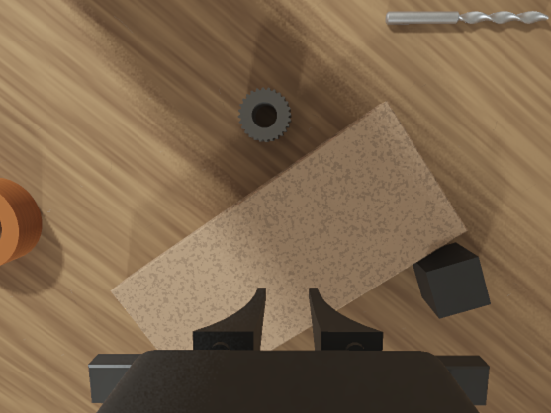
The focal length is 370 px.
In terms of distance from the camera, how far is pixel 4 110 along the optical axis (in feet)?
0.702

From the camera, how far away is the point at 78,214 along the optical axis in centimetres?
22.2

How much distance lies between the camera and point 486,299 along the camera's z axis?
18.9 cm

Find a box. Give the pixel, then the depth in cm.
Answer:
(301, 238), 19.6 cm

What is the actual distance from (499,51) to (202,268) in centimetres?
19.7

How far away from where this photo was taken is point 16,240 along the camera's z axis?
207mm

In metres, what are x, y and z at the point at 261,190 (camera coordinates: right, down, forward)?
(-0.007, -0.008, 0.192)

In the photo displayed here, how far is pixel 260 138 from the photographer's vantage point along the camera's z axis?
191 mm

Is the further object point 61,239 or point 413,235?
point 61,239

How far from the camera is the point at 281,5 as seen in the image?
196mm

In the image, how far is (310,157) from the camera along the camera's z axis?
0.188 meters

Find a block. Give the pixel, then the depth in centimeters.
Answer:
(451, 281), 18.8 centimeters

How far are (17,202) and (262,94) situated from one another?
0.151 metres

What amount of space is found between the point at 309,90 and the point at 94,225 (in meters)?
0.150

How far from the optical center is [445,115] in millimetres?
200

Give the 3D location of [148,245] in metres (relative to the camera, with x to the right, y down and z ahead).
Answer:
(-0.076, 0.024, 0.223)

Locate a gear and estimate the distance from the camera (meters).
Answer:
(251, 113), 0.189 meters
